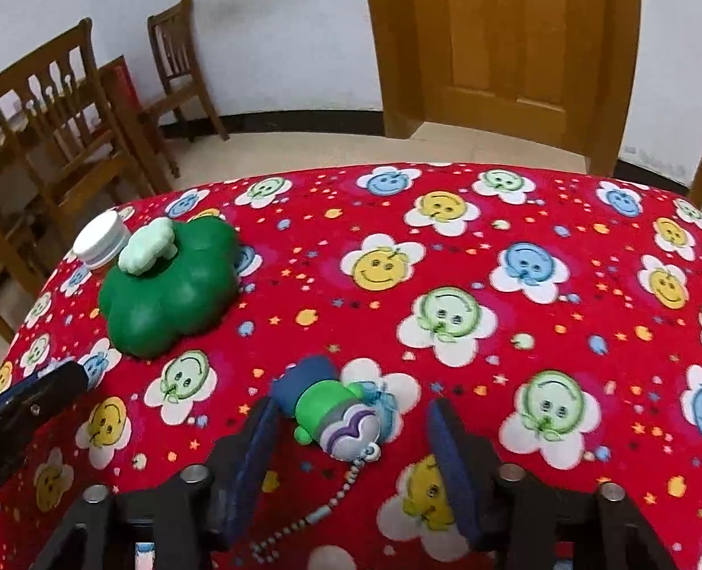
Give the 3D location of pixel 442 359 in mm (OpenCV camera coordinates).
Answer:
(35, 28, 131)

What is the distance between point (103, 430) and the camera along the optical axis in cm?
13.3

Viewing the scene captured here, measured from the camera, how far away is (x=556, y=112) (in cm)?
116.6

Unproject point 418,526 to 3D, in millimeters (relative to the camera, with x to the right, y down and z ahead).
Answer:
(22, 76, 92)

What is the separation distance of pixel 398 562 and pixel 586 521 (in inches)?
2.38

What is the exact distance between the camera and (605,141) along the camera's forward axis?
38.72 inches

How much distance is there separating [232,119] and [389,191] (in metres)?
1.942

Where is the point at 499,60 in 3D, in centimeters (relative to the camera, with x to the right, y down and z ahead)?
(59.7, -93.9, 114.3)

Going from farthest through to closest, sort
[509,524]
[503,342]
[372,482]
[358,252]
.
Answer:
[358,252], [503,342], [372,482], [509,524]

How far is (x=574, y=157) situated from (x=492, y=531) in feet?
5.232

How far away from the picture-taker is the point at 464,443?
3.35 inches

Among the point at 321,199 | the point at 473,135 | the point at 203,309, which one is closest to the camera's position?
the point at 203,309

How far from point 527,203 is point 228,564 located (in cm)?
23.1

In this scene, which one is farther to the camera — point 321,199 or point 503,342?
point 321,199

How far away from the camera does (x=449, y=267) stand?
6.38 inches

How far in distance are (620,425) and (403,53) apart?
1.527 meters

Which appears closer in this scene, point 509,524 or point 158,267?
point 509,524

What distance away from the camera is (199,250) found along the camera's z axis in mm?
172

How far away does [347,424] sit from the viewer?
105 millimetres

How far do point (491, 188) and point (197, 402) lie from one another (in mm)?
199

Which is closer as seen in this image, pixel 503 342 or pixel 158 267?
pixel 503 342

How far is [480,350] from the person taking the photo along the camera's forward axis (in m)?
0.131

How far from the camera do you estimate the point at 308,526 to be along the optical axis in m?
0.097
